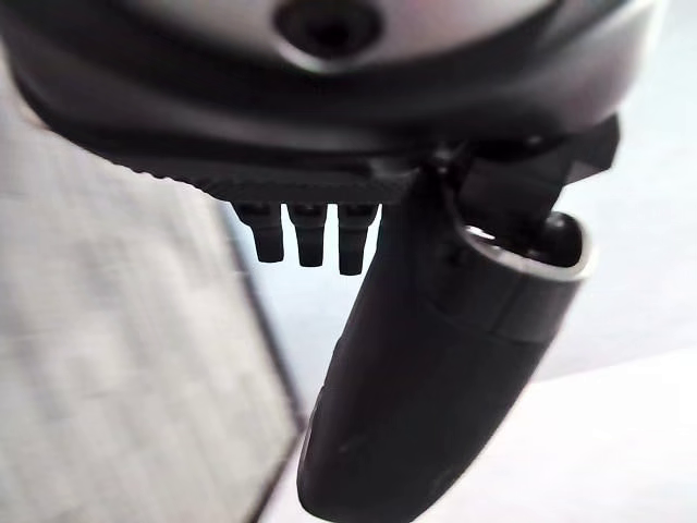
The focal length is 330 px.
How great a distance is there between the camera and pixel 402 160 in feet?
0.190

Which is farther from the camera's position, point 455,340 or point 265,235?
point 265,235

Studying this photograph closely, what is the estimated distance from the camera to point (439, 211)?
6.8 centimetres

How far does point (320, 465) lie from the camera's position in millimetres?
121

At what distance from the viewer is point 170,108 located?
0.163 ft

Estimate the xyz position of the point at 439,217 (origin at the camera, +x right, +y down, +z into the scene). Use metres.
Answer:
(0.019, -0.012, 0.068)

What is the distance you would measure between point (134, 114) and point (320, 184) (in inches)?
1.36

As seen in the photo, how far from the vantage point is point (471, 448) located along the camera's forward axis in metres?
0.101

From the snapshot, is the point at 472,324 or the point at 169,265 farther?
the point at 169,265

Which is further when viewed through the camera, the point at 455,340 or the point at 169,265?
the point at 169,265

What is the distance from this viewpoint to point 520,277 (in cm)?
6.9

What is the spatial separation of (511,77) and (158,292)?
40.58 inches

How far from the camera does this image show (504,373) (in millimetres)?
86

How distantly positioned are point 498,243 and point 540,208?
1.1cm

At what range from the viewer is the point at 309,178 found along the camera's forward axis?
65 millimetres

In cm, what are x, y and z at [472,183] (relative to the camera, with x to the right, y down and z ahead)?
(2.3, -1.6, 6.0)

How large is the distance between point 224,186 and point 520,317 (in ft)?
0.240

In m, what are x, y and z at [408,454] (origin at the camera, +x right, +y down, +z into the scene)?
(0.019, 0.058, 0.105)

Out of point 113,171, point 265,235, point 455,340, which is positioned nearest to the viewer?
point 455,340

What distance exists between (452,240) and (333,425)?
0.078 metres

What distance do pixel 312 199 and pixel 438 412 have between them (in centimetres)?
7.0

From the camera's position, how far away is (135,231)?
34.54 inches

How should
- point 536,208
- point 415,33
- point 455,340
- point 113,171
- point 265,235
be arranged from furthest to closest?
point 113,171, point 265,235, point 455,340, point 536,208, point 415,33
